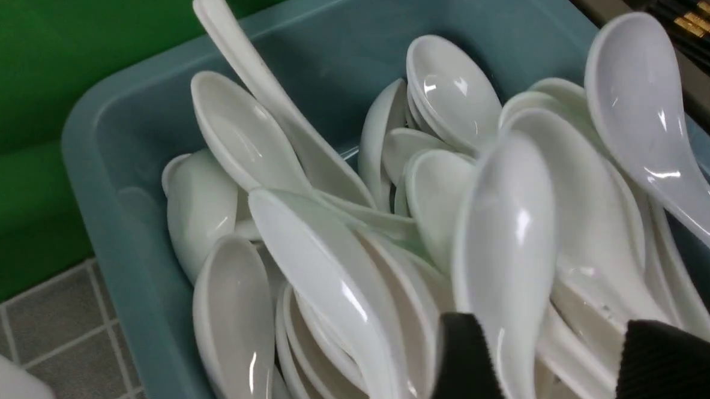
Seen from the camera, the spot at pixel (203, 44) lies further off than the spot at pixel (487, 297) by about 0.085 metres.
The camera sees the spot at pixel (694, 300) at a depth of 0.186 metres.
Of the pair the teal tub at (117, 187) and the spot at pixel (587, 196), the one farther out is the teal tub at (117, 187).
